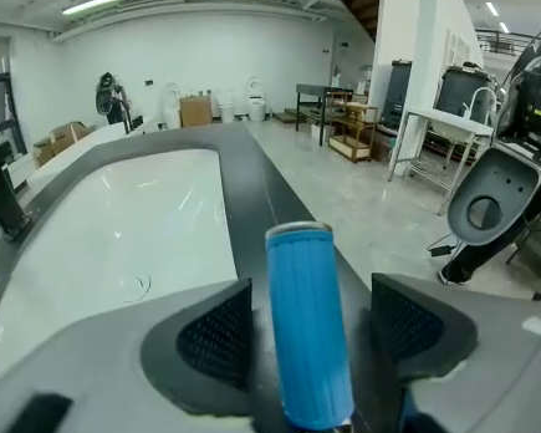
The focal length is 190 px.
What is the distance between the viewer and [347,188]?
1669 millimetres

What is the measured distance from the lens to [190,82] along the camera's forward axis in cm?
355.6

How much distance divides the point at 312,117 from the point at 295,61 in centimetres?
232.4

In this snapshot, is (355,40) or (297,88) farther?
(355,40)

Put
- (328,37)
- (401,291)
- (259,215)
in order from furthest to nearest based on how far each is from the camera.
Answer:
1. (328,37)
2. (259,215)
3. (401,291)

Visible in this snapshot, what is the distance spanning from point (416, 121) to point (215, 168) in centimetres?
209.9

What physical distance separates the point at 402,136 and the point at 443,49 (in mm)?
1108

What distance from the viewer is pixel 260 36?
10.578 feet

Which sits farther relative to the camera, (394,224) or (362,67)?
(362,67)

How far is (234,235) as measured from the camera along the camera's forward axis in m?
0.18

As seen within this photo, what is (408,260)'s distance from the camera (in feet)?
3.21

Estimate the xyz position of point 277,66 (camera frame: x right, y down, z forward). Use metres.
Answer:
(0.042, -3.614, 3.741)

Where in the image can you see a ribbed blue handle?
(305,322)

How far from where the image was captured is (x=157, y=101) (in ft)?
11.88

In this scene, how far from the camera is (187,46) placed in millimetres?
3054

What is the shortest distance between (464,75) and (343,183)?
1.83m

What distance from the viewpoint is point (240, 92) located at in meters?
3.96

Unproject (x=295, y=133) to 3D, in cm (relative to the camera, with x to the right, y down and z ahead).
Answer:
(42.0, -150.0, 318.3)
